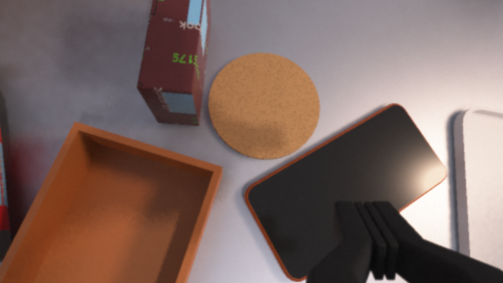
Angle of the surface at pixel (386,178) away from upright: 90°
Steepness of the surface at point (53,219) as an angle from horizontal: 90°
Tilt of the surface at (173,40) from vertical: 90°
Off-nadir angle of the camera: 14°
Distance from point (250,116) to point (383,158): 10 cm
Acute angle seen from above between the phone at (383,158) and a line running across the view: 30°
